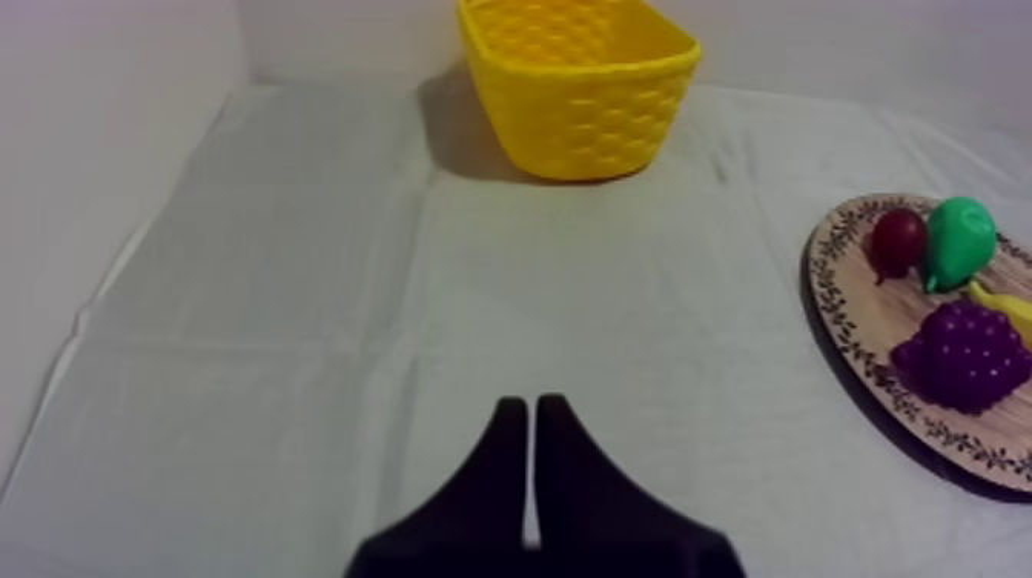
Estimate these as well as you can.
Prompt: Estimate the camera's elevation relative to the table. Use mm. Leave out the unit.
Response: 285

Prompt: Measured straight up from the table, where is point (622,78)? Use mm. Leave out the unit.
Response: 104

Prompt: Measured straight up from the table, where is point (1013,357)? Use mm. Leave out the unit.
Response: 47

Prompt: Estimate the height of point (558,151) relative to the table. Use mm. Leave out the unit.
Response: 35

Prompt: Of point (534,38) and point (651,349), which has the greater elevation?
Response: point (534,38)

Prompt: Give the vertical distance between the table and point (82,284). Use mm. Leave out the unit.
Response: 18

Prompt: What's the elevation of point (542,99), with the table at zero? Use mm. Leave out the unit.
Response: 86

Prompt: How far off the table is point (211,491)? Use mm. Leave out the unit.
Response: 0

